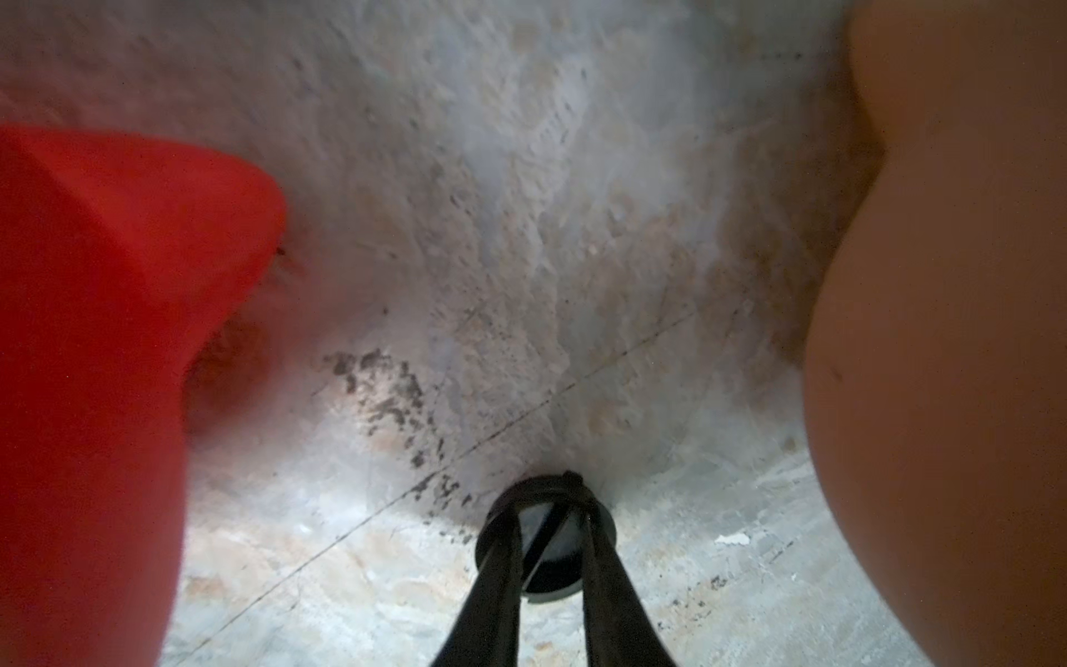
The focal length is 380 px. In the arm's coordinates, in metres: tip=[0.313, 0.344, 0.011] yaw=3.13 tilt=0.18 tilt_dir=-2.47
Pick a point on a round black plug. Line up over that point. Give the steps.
Round black plug: at (542, 568)
Going straight down, the gripper lands at: (545, 541)
Offset right in the image ≈ -0.001 m
Offset up in the image ≈ -0.009 m
Image right, in the arm's axes = (cos(yaw), sin(yaw)) = (cos(3.13), sin(3.13)) = (-1.000, 0.012)
Image up, in the arm's axes = (-sin(yaw), cos(yaw)) = (-0.012, -1.000)
Move = offset right · image right + offset up · image up = -0.001 · (-1.000, 0.012) + (-0.009) · (-0.012, -1.000) = (0.001, 0.009) m
New position = tip + move = (0.313, 0.344) + (0.001, 0.009) = (0.314, 0.353) m
Distance to move = √(0.001² + 0.009²) = 0.009 m
Lined up before the move (within 0.02 m)? 0.009 < 0.02, so yes
